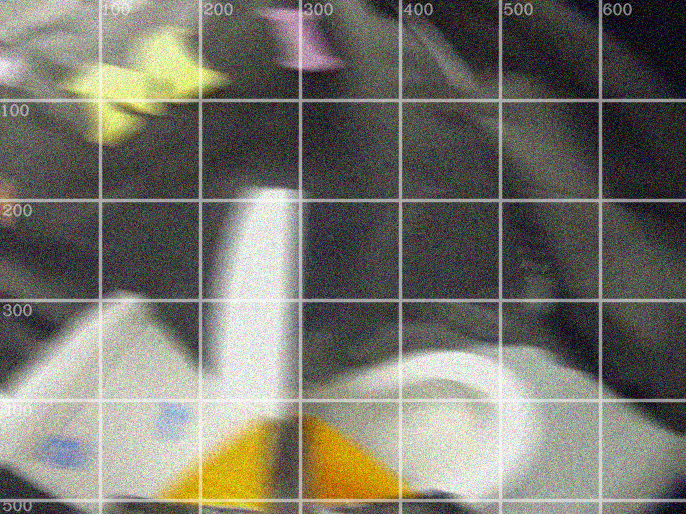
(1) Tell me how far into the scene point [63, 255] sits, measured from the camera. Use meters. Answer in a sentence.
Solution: It's 0.697 m away.
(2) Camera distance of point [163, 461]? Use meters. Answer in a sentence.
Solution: That's 0.263 m.
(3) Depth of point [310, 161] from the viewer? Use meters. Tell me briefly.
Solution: Estimated at 0.890 m.
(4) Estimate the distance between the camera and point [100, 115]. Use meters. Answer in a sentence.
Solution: Point [100, 115] sits about 0.614 m away.
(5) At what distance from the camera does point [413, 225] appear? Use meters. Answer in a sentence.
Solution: I'd say 1.022 m.
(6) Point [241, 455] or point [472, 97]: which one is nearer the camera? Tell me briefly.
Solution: Going with point [241, 455].
